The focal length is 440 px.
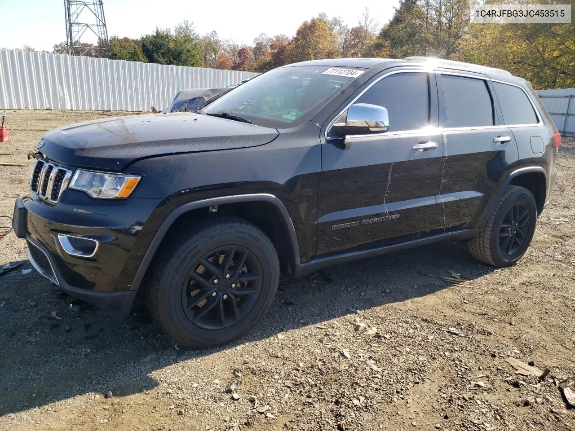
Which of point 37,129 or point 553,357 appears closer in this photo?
point 553,357

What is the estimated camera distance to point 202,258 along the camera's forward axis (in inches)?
108

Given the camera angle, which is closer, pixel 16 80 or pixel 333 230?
pixel 333 230

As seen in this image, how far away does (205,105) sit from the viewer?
13.8ft

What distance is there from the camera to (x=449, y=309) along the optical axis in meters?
3.70

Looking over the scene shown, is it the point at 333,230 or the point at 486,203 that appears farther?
the point at 486,203

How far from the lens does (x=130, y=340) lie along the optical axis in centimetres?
302

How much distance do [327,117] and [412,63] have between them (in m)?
1.14

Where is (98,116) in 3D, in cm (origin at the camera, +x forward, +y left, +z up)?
(1825, 781, 408)

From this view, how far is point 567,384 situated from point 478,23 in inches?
1336

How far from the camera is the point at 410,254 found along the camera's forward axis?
16.0 feet

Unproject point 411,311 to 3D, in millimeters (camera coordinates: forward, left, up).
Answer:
(3609, -1012, -788)

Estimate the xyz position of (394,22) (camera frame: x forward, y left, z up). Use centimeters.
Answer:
(4219, -1019, 1848)

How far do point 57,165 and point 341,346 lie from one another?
2183mm

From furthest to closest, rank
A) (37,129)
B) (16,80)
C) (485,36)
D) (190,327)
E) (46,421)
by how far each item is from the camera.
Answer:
(485,36)
(16,80)
(37,129)
(190,327)
(46,421)

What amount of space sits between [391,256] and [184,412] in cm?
301

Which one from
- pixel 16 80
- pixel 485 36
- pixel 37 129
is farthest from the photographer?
pixel 485 36

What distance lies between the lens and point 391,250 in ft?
12.1

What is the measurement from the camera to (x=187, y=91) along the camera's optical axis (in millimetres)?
9367

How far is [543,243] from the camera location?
5445 millimetres

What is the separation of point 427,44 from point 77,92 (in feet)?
97.6

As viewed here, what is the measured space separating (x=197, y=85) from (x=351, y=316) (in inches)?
810

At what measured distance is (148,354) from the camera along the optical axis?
2.90 meters
